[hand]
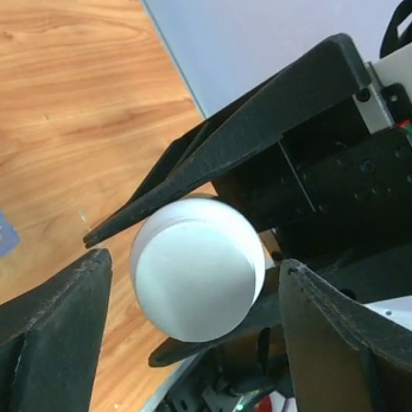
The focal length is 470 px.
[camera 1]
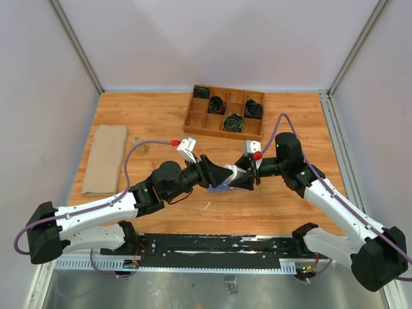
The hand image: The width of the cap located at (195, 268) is 45 mm.
